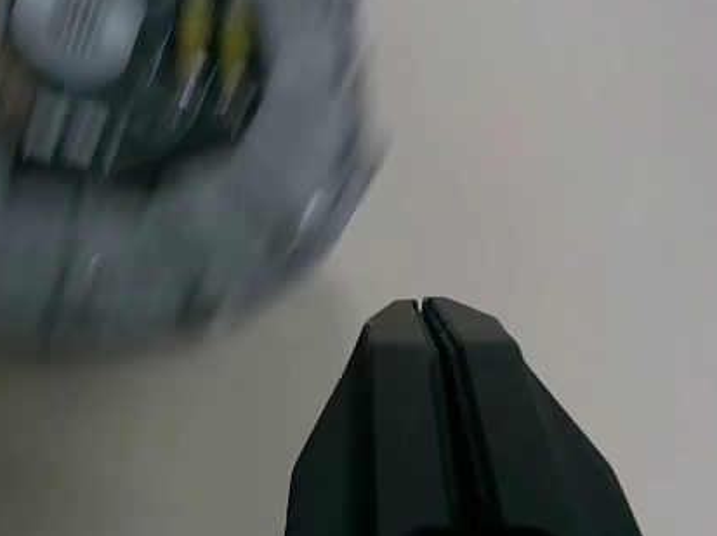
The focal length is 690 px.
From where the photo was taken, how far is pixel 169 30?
0.104 meters

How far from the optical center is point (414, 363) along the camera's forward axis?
0.240 ft

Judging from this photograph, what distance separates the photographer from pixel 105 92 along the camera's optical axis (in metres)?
0.100

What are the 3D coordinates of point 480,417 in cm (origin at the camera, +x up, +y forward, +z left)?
(-1.4, 6.7, -1.2)

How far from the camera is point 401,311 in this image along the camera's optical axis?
3.48 inches

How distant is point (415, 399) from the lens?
0.069 m

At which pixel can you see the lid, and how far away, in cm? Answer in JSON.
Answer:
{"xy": [47, 84], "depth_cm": 9.5}

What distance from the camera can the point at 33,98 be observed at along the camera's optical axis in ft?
0.310

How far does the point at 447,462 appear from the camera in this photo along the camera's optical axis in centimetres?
6.6

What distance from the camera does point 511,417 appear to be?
0.067 m
